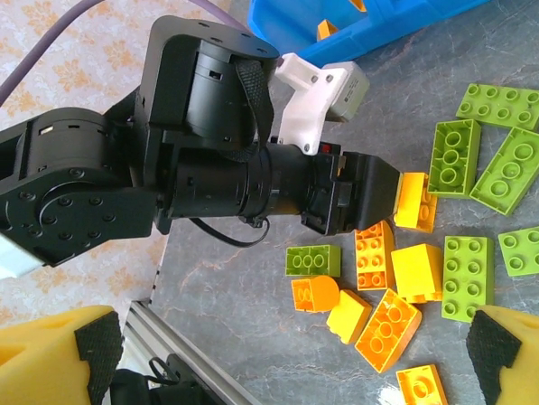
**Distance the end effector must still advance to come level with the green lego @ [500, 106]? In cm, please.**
Approx. 21.9 cm.

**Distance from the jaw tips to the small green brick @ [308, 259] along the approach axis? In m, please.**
Approx. 0.245 m.

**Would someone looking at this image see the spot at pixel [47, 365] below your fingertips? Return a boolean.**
True.

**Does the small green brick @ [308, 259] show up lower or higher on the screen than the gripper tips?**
Higher.

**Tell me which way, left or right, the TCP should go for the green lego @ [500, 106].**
Right.

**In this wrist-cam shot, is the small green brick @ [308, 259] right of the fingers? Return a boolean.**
True

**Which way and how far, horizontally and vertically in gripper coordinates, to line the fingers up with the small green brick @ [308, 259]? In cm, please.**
Right by 1.7 cm, then down by 16.7 cm.

